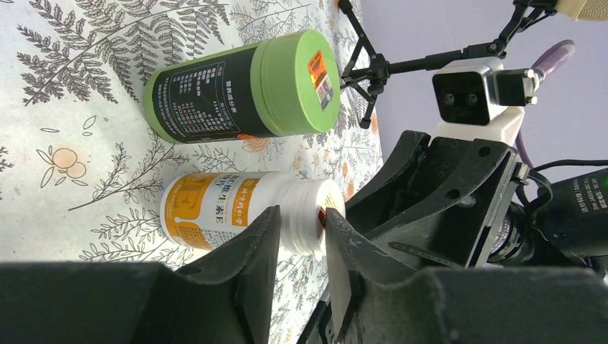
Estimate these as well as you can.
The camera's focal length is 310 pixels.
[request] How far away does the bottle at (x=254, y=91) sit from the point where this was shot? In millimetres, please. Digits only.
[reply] 141
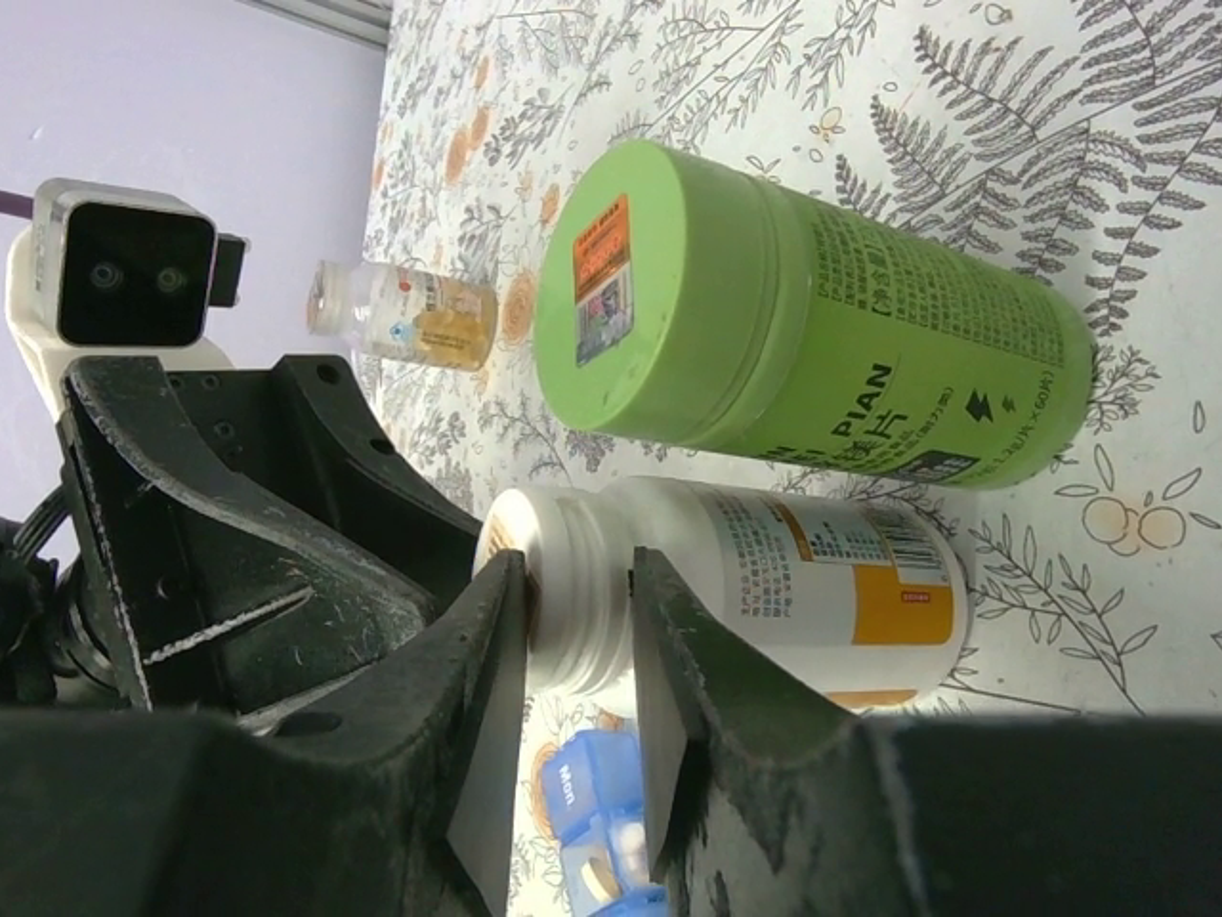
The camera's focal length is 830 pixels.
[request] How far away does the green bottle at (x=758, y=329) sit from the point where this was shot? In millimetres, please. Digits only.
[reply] 127
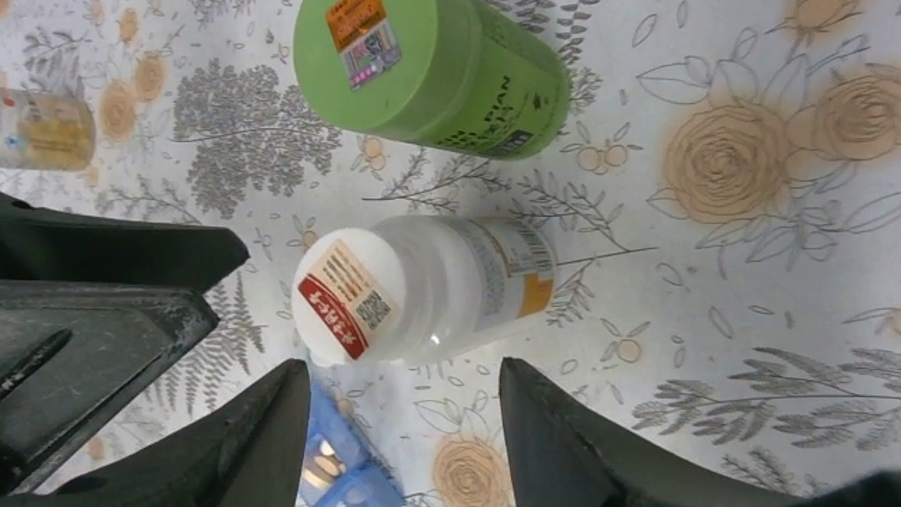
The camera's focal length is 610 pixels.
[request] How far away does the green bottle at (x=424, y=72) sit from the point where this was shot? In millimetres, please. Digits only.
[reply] 156
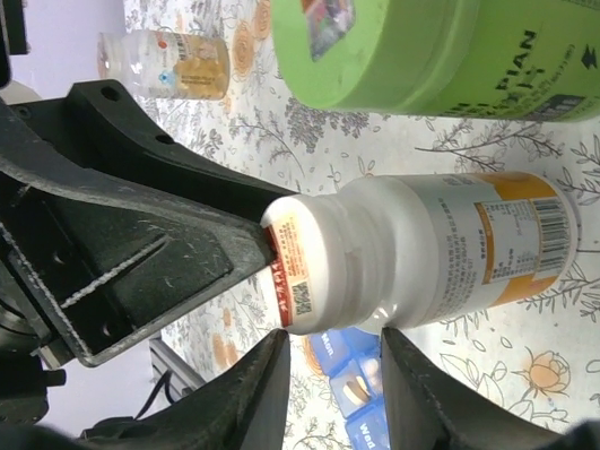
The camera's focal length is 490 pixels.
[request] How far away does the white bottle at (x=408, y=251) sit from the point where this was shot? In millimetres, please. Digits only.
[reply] 139
